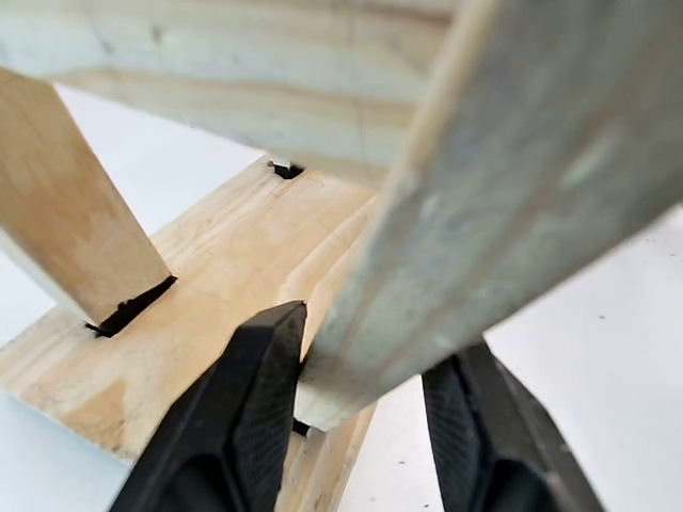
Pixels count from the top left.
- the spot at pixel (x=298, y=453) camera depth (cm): 13
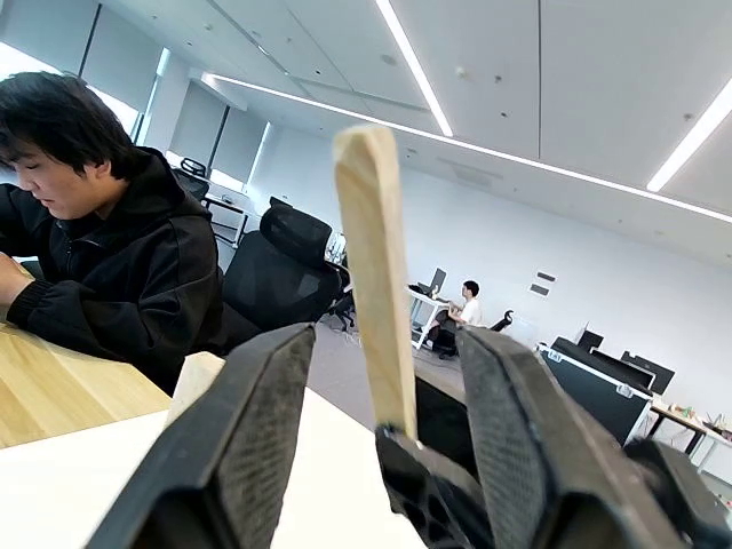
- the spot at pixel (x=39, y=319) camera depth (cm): 54
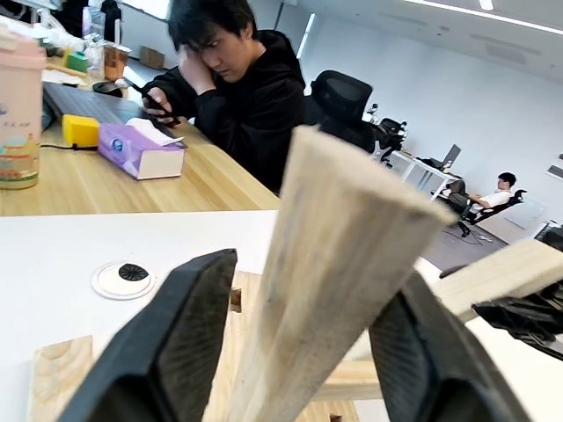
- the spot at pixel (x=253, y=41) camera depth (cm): 77
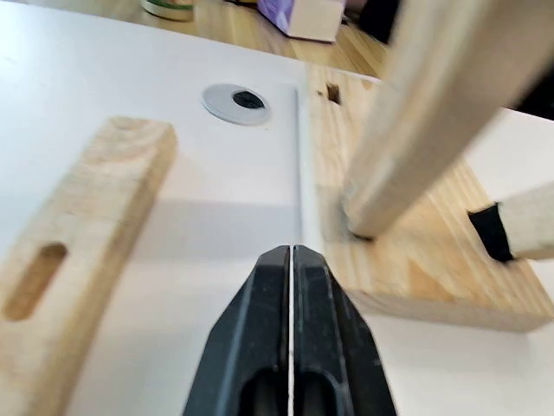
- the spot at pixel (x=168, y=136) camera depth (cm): 16
